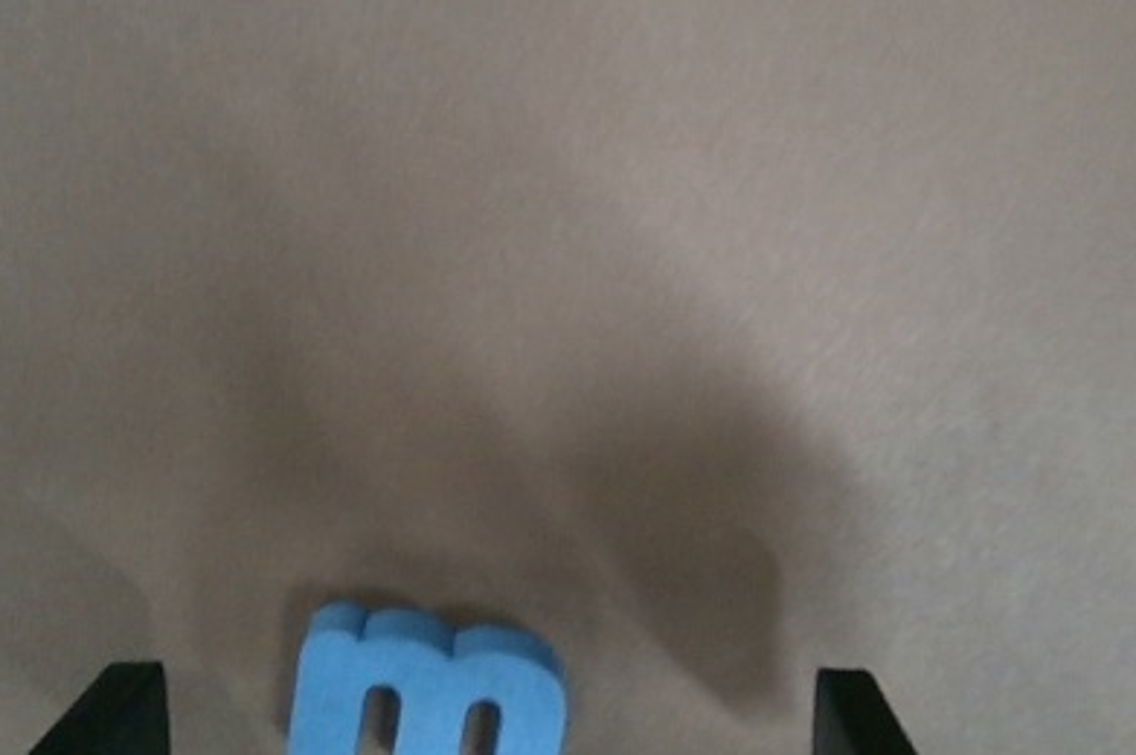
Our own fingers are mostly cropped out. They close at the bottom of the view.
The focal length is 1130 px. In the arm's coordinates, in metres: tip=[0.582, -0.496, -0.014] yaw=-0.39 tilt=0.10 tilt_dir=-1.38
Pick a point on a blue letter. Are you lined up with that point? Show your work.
Blue letter: pixel (440, 672)
Spot straight below the gripper: (490, 734)
Error right in the image ≈ -0.006 m
Error up in the image ≈ 0.018 m
Image right, in the arm's axes = (cos(yaw), sin(yaw)) = (cos(-0.39), sin(-0.39)) = (0.925, -0.380)
Image up, in the arm's axes = (-sin(yaw), cos(yaw)) = (0.380, 0.925)
Move = error right · image right + error up · image up = -0.006 · (0.925, -0.380) + 0.018 · (0.380, 0.925) = (0.001, 0.019) m
Target = tip + move = (0.582, -0.496) + (0.001, 0.019) = (0.583, -0.477) m
Length of the move = √(0.001² + 0.019²) = 0.019 m
Lined up (within 0.02 m)? 0.019 < 0.02, so yes
